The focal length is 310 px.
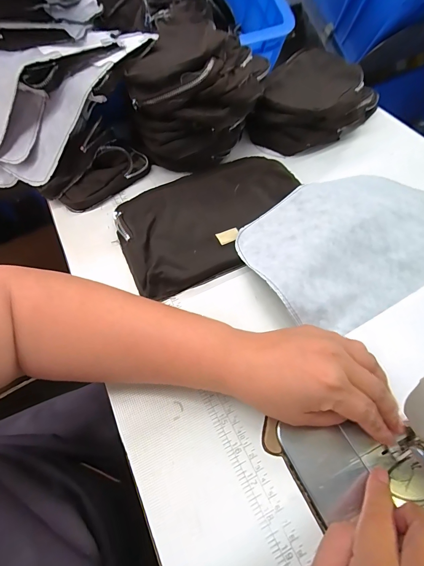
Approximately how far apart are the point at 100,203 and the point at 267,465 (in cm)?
37.4

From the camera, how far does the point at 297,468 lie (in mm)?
257

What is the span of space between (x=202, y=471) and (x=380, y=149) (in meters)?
0.47

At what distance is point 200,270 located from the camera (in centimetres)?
35.3

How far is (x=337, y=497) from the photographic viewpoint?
24.4 cm

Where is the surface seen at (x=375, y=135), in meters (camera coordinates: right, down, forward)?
(0.247, -0.223, 0.469)

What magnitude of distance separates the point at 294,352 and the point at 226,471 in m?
0.12

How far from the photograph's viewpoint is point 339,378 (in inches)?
9.08

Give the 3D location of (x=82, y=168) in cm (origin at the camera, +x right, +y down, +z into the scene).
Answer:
(-17.8, -15.7, 42.5)

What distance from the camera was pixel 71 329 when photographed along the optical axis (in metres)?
0.25

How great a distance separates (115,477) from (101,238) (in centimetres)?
29.9

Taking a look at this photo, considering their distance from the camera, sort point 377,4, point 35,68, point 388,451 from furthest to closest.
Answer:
point 377,4 → point 35,68 → point 388,451

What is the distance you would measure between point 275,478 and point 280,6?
0.67 m

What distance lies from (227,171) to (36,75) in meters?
0.25

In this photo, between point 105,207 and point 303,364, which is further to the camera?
point 105,207

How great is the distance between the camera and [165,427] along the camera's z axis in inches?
11.07

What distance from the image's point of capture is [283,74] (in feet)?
1.56

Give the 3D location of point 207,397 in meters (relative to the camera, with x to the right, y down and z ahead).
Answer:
(-0.004, 0.108, 0.293)

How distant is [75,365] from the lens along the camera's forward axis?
0.26 metres

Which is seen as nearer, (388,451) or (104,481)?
(388,451)

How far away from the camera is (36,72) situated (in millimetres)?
361

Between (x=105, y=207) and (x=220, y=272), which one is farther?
(x=105, y=207)

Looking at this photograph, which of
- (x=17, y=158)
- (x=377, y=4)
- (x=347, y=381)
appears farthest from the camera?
(x=377, y=4)
